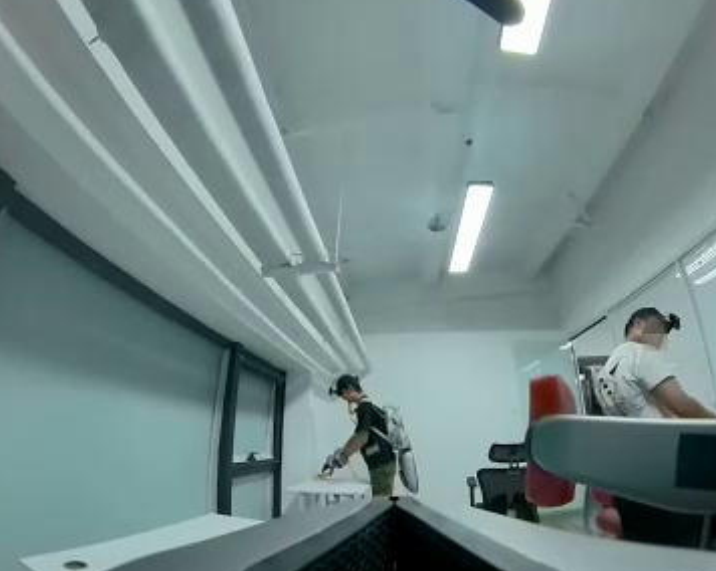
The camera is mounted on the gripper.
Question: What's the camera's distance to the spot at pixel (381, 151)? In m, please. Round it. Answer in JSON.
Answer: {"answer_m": 2.4}

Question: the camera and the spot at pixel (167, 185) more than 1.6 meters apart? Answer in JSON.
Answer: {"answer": false}

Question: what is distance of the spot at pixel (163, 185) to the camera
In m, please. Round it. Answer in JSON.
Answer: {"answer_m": 1.1}

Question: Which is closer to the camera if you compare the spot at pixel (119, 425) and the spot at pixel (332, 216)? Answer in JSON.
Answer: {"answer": "spot at pixel (119, 425)"}

